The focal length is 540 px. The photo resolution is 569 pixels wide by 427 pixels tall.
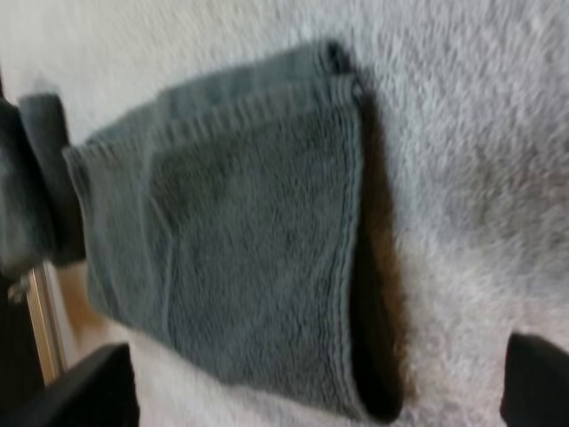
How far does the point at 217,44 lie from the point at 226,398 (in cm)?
20.7

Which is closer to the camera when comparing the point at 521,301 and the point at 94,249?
the point at 521,301

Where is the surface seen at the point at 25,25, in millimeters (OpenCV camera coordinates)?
(-201, -148, 411)

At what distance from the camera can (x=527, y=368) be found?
0.272 ft

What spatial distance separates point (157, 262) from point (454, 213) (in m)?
0.195

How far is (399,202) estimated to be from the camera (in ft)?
0.588

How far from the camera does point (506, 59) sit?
0.139 meters

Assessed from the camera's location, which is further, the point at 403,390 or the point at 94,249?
the point at 94,249

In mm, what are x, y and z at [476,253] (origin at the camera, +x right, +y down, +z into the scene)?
(55, 10, 162)

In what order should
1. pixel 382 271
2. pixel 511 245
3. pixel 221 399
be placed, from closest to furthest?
pixel 511 245 < pixel 382 271 < pixel 221 399

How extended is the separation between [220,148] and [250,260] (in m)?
0.052

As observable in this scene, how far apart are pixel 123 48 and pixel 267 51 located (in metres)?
0.126

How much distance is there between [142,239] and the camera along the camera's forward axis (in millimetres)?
329

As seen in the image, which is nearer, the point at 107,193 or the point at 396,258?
the point at 396,258

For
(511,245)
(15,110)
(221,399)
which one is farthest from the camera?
(15,110)

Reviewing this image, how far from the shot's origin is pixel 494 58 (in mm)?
141

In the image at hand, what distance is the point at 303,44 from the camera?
0.628ft

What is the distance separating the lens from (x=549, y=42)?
0.130m

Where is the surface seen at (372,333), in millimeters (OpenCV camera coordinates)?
(31, 42, 203)

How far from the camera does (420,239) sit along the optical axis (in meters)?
0.177

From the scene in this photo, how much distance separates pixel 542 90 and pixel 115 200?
29.6 cm

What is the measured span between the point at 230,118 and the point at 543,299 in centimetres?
14.0

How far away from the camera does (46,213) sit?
0.454m
